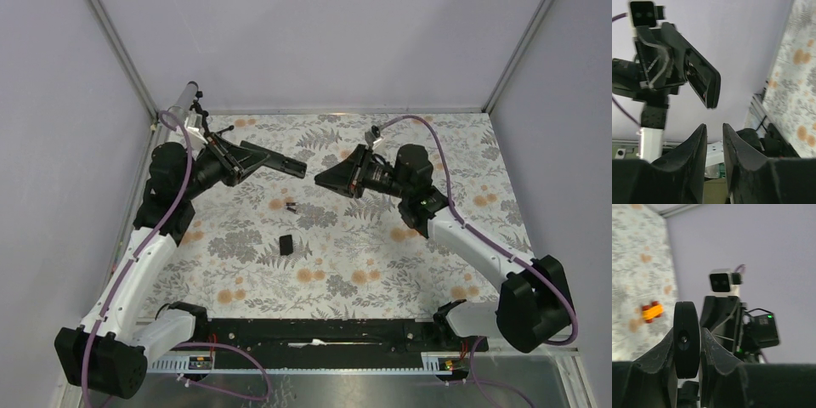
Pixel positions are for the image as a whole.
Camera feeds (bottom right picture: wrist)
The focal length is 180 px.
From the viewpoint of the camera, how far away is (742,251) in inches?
33.15

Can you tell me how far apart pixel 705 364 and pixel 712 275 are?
295 millimetres

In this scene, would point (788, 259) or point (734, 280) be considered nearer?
point (734, 280)

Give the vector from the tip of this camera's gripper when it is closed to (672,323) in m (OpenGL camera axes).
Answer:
(-0.168, -0.060, -0.655)

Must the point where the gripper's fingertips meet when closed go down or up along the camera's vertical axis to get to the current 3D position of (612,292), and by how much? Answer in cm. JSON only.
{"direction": "up", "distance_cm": 5.8}

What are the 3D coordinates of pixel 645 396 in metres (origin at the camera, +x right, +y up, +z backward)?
(-0.018, -0.023, -0.044)

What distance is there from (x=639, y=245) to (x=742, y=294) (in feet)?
1.59

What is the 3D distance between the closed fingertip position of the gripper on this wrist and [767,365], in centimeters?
11.7

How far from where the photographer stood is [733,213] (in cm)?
83.5

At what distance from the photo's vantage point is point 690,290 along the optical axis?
0.92 meters

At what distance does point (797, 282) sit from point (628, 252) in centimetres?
66.8

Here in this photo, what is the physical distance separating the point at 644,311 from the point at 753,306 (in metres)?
0.49

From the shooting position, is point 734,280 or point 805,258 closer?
point 734,280

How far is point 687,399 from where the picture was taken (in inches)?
22.34

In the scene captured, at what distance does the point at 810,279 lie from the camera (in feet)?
2.58

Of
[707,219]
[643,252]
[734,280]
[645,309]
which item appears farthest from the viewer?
[707,219]

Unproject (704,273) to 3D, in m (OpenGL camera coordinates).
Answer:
(-0.047, 0.156, -0.893)

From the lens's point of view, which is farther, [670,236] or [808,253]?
[670,236]

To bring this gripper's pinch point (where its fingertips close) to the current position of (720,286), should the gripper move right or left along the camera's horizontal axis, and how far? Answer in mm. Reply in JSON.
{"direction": "right", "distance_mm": 31}

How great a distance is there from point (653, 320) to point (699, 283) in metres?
0.33

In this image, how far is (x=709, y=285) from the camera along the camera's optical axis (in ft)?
2.93

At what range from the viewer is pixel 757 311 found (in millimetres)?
841

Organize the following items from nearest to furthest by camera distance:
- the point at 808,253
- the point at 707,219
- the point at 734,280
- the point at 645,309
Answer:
the point at 734,280
the point at 645,309
the point at 808,253
the point at 707,219

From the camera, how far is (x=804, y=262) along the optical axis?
0.79m

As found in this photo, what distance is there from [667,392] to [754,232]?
0.86 m

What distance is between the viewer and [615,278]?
19.98 inches

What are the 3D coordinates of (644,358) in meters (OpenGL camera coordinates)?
(-0.032, -0.024, -0.080)
